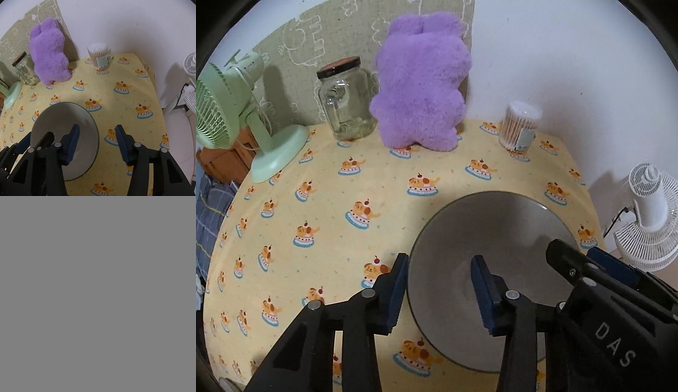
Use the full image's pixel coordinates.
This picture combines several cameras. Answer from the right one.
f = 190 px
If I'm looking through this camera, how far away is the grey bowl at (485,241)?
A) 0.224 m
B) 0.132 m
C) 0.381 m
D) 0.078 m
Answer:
B) 0.132 m
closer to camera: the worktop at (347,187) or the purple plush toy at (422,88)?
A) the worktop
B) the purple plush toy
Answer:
B) the purple plush toy
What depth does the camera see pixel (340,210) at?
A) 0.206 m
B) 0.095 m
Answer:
A) 0.206 m
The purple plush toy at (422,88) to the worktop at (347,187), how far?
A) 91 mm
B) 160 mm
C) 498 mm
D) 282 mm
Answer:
B) 160 mm
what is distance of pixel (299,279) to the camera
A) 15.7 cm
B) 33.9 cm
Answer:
A) 15.7 cm
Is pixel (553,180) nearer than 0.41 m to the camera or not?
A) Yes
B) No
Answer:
A) Yes
